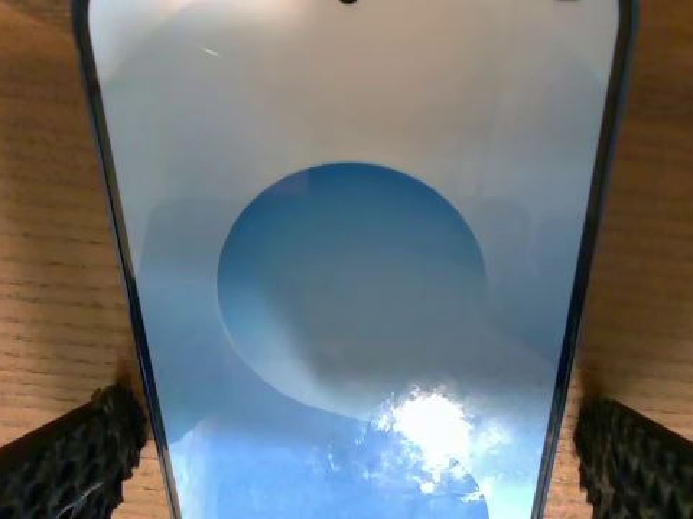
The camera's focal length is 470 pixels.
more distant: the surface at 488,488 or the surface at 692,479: the surface at 488,488
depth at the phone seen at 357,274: 7.5 centimetres
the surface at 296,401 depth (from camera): 8.4 centimetres
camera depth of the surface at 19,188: 8.1 centimetres
